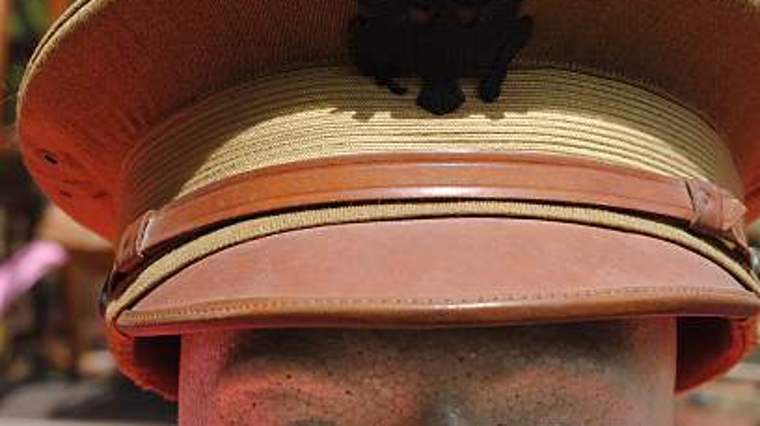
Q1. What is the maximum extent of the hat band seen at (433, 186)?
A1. About 7.4 inches.

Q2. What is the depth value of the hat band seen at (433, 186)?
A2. About 18.8 inches.

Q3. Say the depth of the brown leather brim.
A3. About 17.8 inches.

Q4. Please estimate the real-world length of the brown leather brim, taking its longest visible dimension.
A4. About 7.3 inches.

